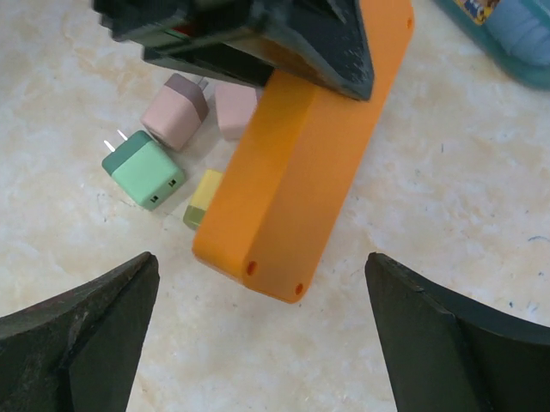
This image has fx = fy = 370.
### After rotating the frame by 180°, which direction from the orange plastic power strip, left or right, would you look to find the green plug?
right

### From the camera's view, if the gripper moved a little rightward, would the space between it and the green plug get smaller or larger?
larger

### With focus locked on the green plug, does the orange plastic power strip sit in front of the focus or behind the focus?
in front of the focus

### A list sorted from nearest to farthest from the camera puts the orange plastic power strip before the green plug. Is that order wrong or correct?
correct

